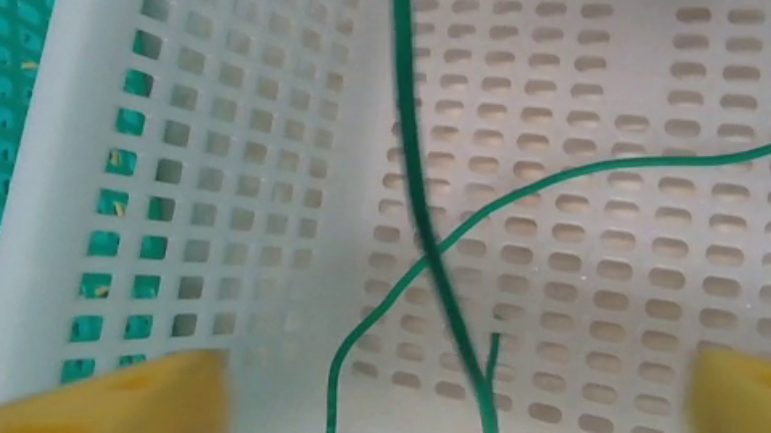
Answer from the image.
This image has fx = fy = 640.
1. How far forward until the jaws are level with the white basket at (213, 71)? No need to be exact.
Around 0.10 metres.
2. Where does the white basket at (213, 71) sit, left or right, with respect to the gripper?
Left.
